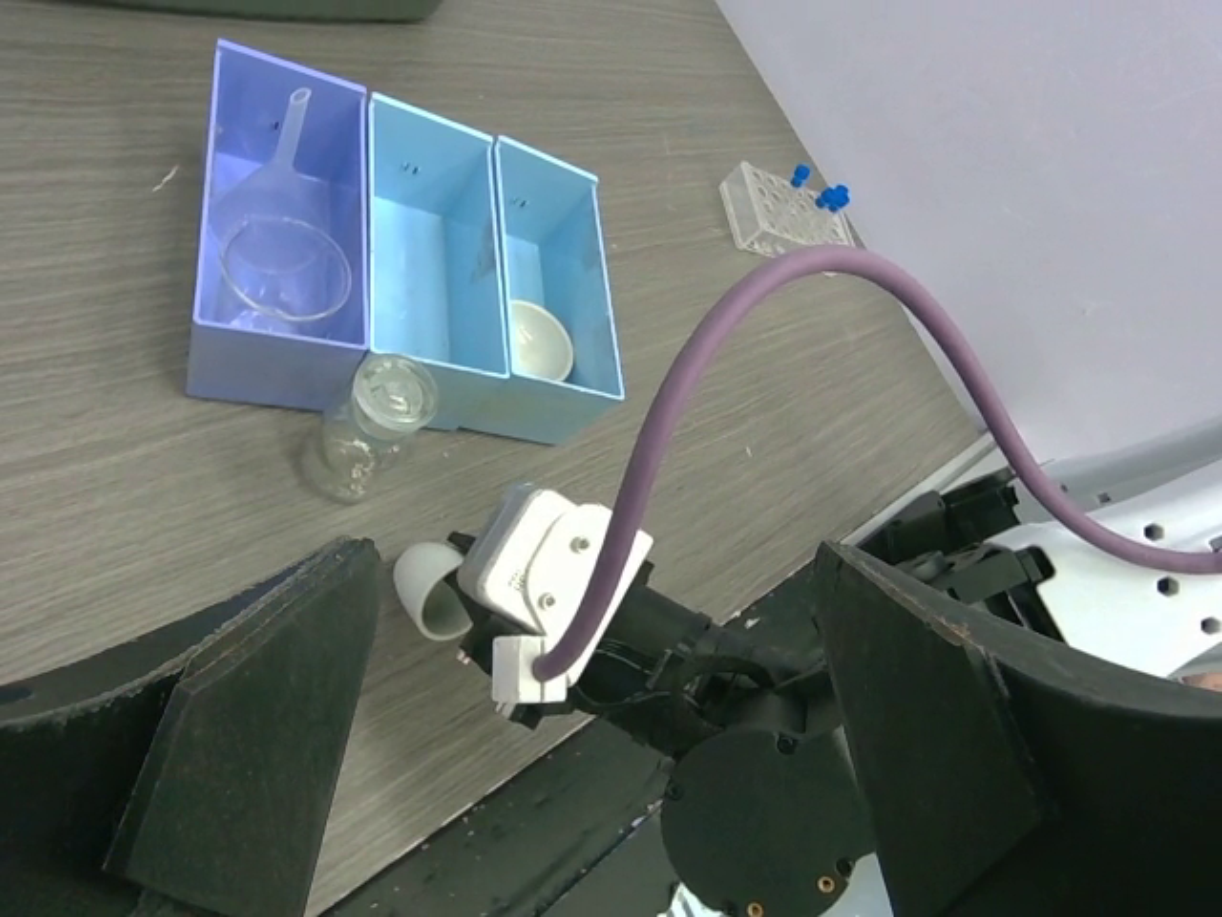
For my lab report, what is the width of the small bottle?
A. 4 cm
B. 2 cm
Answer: A
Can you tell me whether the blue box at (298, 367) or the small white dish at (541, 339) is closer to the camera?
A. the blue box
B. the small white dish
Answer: A
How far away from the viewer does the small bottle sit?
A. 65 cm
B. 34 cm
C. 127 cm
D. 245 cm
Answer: B
